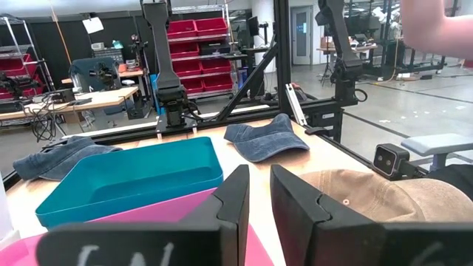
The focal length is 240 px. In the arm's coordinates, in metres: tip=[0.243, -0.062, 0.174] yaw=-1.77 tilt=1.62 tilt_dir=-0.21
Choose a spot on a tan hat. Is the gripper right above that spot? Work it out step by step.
Tan hat: pixel (424, 199)
Going straight down, the gripper lands: below the image
Error right in the image: about 0.208 m
Error up in the image: about 0.154 m
Image right, in the arm's axes = (cos(yaw), sin(yaw)) = (cos(-1.77), sin(-1.77)) = (-0.198, -0.980)
Image up, in the arm's axes = (-sin(yaw), cos(yaw)) = (0.980, -0.198)
Move = error right * image right + error up * image up = 0.208 * (-0.198, -0.980) + 0.154 * (0.980, -0.198) = (0.110, -0.234) m
Goal = tip + move = (0.243, -0.062) + (0.110, -0.234) = (0.353, -0.296) m
Length of the move = sqrt(0.110^2 + (-0.234)^2) = 0.259 m
Lined up (within 0.02 m)? 0.259 >= 0.02, so no
